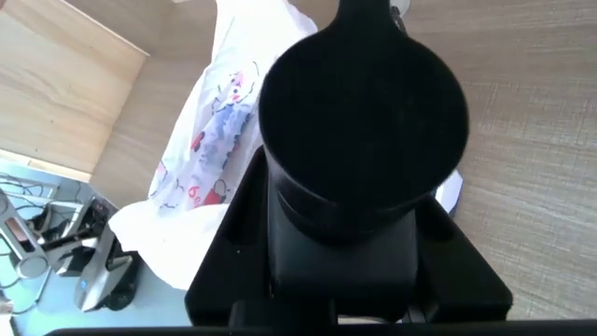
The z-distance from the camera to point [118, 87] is 670 millimeters.
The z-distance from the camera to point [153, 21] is 673 millimeters.
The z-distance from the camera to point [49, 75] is 579 millimeters.
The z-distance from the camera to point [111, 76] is 656 millimeters.
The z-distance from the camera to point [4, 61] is 528 millimeters.
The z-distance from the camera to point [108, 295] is 1613 millimeters.
